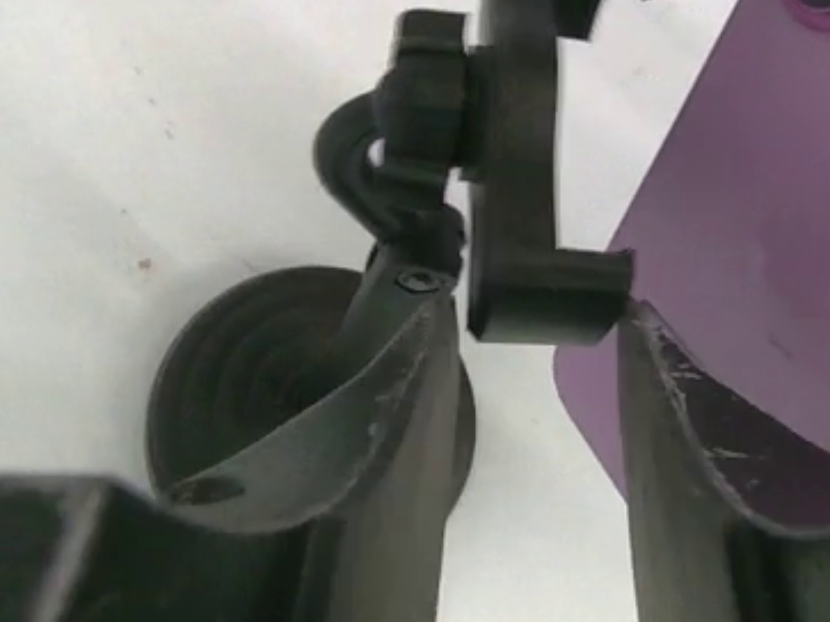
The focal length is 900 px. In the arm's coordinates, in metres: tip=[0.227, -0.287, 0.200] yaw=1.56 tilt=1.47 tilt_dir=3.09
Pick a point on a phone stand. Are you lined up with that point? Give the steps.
Phone stand: at (517, 140)
Spot straight below the gripper: (536, 298)
Error right in the picture ≈ -0.009 m
Error up in the picture ≈ 0.021 m
Picture right, in the arm's axes = (cos(yaw), sin(yaw)) = (cos(1.56), sin(1.56)) = (0.011, 1.000)
Picture up, in the arm's axes = (-sin(yaw), cos(yaw)) = (-1.000, 0.011)
Move = error right × picture right + error up × picture up = -0.009 × (0.011, 1.000) + 0.021 × (-1.000, 0.011) = (-0.021, -0.009) m
Goal = tip + move = (0.227, -0.287) + (-0.021, -0.009) = (0.206, -0.296) m
Length of the move = √((-0.021)² + (-0.009)²) = 0.023 m
Lined up (within 0.02 m)? 0.023 ≥ 0.02, so no
